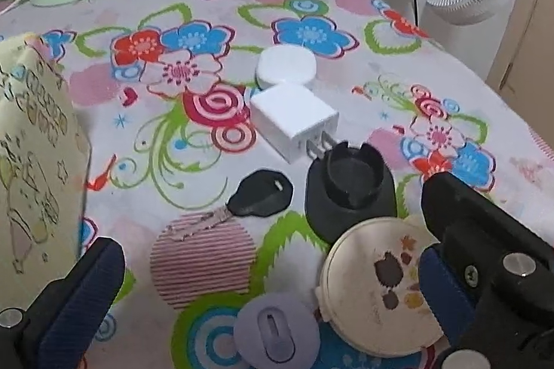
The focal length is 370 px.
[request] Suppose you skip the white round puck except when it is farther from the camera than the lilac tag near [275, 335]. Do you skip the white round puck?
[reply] no
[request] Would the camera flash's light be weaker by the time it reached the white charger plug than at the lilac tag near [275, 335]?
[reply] yes
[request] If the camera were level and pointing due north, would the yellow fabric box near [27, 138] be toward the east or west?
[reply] west
